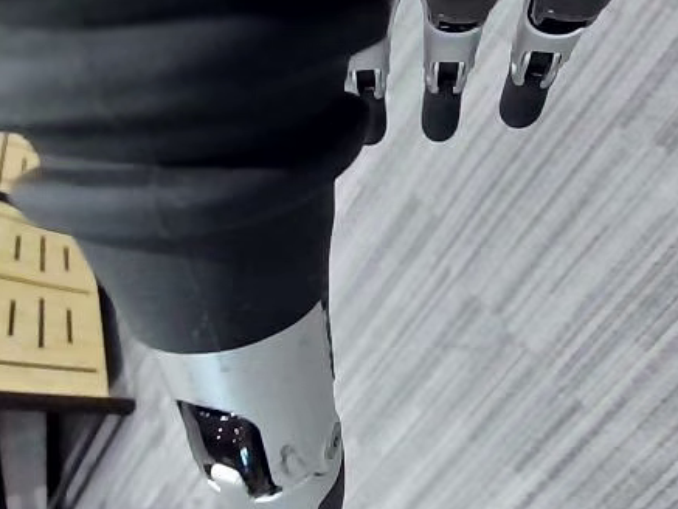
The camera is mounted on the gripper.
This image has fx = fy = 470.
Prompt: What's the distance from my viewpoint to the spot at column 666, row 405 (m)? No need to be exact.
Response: ~0.54m

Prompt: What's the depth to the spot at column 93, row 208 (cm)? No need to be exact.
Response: ~6cm

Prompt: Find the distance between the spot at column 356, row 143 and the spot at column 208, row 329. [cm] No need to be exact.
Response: ~3cm

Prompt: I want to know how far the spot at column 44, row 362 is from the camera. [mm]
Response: ~1743mm

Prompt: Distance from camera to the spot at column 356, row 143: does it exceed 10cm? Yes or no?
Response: no

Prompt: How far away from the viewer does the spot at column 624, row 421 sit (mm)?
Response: ~565mm

